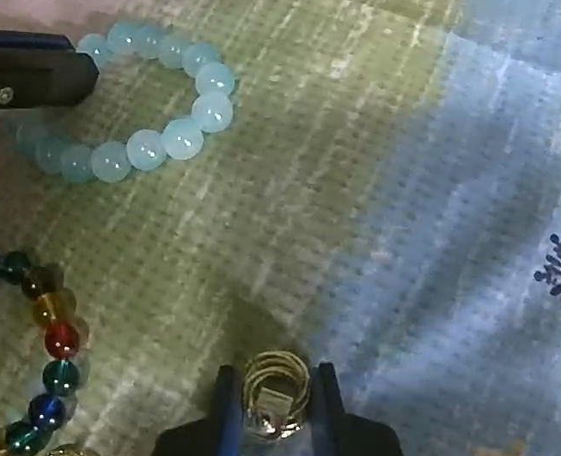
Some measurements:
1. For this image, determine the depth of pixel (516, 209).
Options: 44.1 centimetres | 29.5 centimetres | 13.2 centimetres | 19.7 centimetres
13.2 centimetres
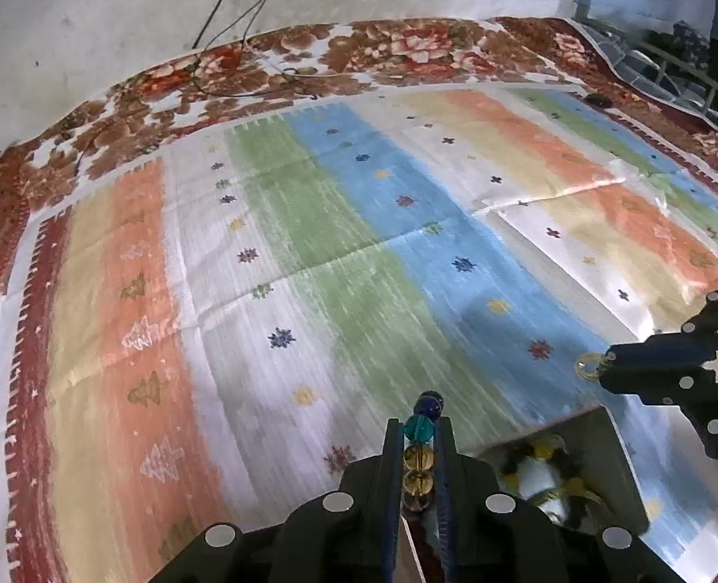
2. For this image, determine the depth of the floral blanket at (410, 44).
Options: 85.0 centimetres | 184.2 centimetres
85.0 centimetres
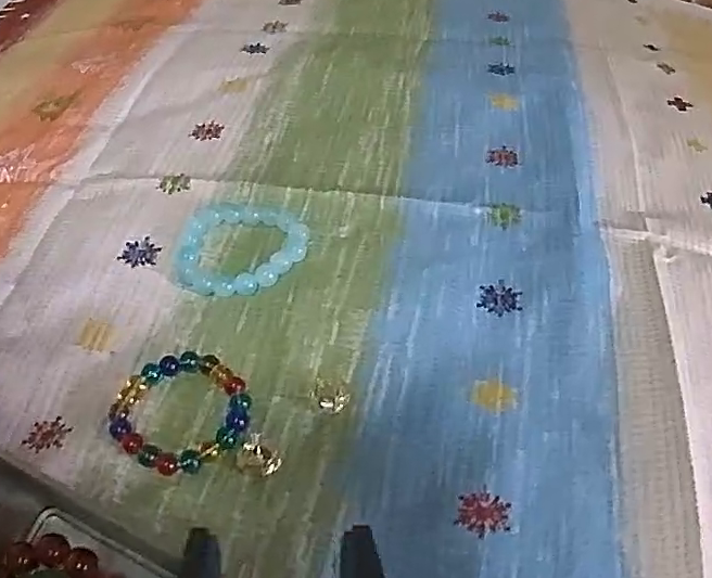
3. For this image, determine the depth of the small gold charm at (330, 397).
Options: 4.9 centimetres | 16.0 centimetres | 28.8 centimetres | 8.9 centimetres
28.8 centimetres
